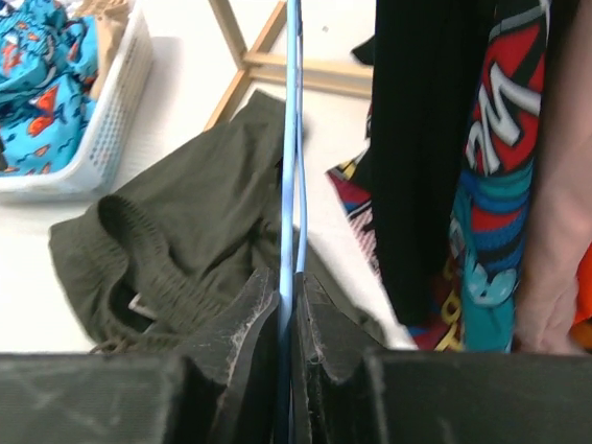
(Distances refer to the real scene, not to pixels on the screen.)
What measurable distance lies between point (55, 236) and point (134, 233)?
10.5 cm

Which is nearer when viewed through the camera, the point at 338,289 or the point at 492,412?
the point at 492,412

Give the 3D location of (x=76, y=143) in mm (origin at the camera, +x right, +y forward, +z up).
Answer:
(-285, 581, 102)

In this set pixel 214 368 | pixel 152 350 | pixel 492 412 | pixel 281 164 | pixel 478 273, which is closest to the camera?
pixel 492 412

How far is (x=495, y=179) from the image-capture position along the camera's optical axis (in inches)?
8.18

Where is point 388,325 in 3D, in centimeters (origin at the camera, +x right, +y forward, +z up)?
(9.1, 43.9, -10.1)

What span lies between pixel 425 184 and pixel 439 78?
8.9 cm

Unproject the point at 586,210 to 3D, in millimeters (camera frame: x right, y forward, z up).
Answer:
(134, 208, 5)

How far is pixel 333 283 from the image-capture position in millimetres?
442

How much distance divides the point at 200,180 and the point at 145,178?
7.5 centimetres

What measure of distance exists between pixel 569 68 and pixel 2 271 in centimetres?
64.9

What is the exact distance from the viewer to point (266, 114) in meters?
0.584

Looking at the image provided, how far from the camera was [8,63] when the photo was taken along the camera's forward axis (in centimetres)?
56.7

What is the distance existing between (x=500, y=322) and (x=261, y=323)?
21.6cm

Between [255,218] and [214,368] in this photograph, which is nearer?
[214,368]

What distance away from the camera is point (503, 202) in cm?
21.4

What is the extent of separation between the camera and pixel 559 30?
0.175 metres

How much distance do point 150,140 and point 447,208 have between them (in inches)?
17.48

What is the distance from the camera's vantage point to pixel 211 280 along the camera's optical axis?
0.449 m

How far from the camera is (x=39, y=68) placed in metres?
0.564

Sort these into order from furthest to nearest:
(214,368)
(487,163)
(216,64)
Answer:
(216,64) → (487,163) → (214,368)

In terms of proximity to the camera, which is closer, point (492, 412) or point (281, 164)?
point (492, 412)

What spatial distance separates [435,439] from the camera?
0.030 m
